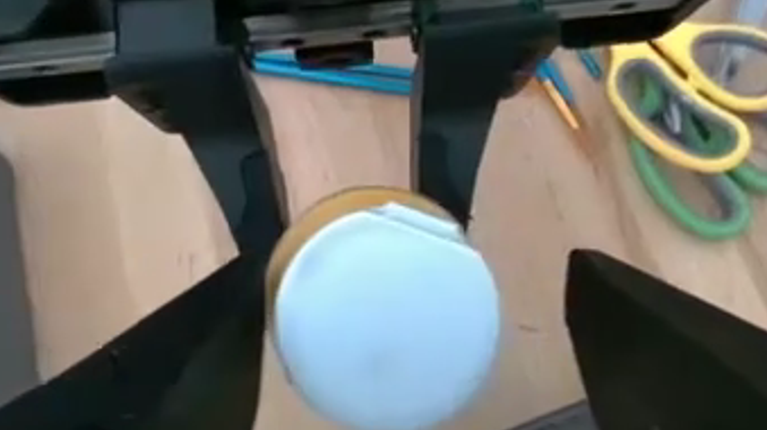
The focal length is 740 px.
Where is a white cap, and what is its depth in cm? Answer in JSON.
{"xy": [383, 327], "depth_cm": 8.9}
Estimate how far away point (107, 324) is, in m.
0.36
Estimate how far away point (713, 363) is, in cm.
7.0
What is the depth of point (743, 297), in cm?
32.6
